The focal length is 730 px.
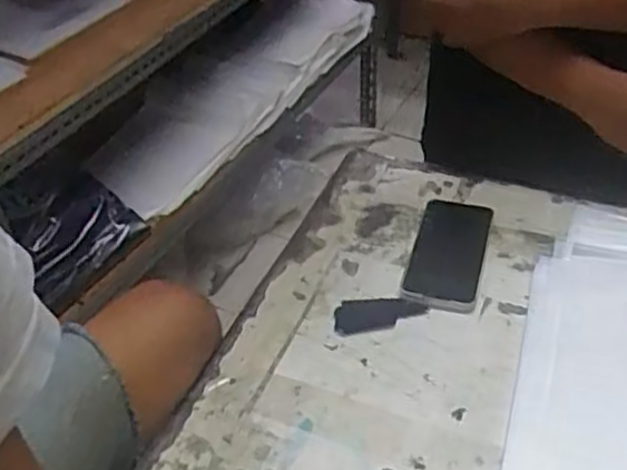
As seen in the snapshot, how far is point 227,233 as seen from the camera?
1857 millimetres

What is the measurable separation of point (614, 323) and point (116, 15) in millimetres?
984

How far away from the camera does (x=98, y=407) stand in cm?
62.0

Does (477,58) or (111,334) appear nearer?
(111,334)

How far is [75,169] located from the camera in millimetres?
1401

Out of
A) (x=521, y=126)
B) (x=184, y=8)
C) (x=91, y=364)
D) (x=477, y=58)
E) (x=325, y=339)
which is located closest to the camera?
(x=91, y=364)

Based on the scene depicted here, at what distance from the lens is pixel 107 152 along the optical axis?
1474 millimetres

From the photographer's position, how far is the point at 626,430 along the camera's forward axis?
1.991 feet

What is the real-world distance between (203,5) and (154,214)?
15.65 inches

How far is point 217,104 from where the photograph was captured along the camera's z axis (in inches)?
62.56

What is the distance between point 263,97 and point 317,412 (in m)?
1.093

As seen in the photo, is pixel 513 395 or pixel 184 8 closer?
pixel 513 395

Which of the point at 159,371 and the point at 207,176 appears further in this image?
the point at 207,176

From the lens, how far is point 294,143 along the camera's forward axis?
2.112 metres

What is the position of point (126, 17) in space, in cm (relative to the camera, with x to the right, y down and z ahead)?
(-32.5, -37.9, 129.9)

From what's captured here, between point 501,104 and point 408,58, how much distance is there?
1.742m

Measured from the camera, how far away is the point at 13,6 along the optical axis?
4.349ft

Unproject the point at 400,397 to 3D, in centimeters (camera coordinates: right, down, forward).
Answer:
(7.9, 14.7, 66.0)

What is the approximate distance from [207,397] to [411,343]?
196mm

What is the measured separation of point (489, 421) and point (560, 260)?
20.1cm

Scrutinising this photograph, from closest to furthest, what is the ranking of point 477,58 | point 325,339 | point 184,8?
point 325,339 < point 477,58 < point 184,8

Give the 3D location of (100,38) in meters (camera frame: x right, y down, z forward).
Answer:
(-0.366, -0.339, 1.289)

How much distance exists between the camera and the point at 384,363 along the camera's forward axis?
0.687 meters
